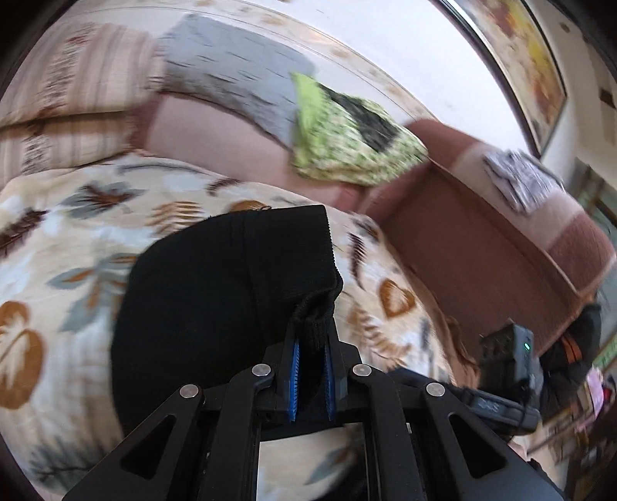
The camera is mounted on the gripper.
Which is the more faraway one, the spot at 370,154 or the spot at 151,214?
spot at 370,154
Of the two, the spot at 378,282 and the spot at 445,200, which is closest to the camera?
spot at 378,282
The spot at 129,245 vs the spot at 384,301, which is nearer the lens?
spot at 129,245
Could you estimate how far the spot at 410,341 is from the camera, in meters? Digits only.
0.410
How far apart, point to point, are the spot at 129,245 and the spot at 384,301, in meters? Digits only.
0.474
